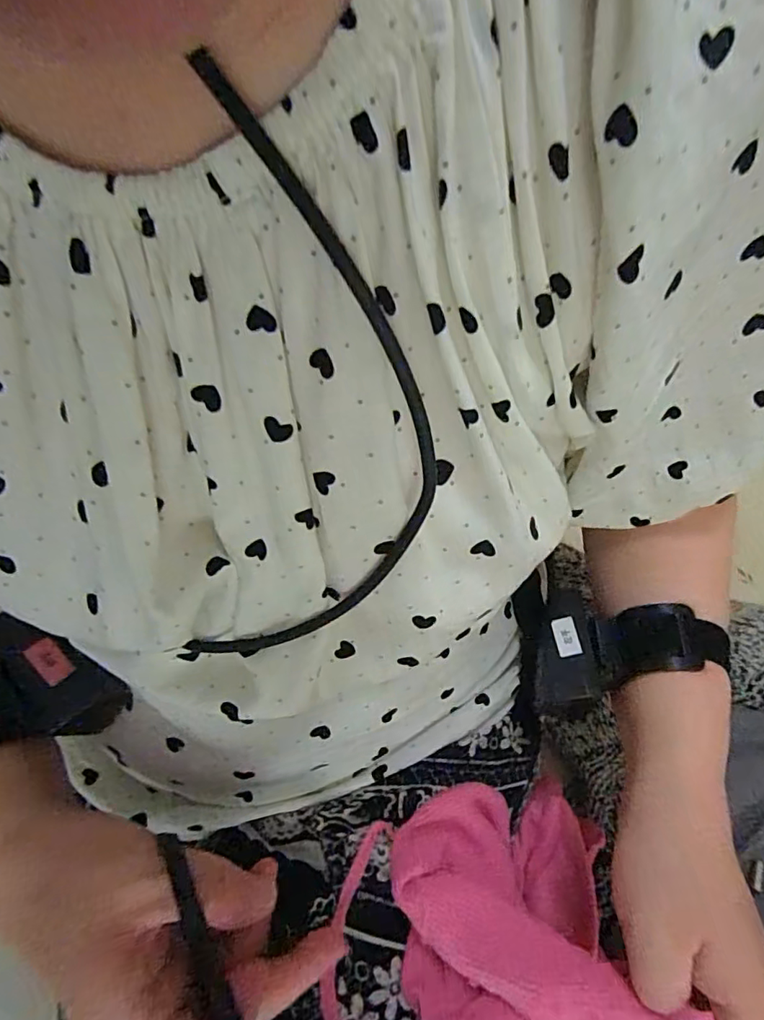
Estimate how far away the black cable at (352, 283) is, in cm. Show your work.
Edges: (208, 49), (204, 653)
Actual size ≈ 20.5 cm
Apparent size = √((208 - 204)² + (653 - 49)²) = 604 px
Focal length ≈ 550 px
Depth = focal length × actual size / apparent size = 550 × 20.5 / 604 = 18.7 cm
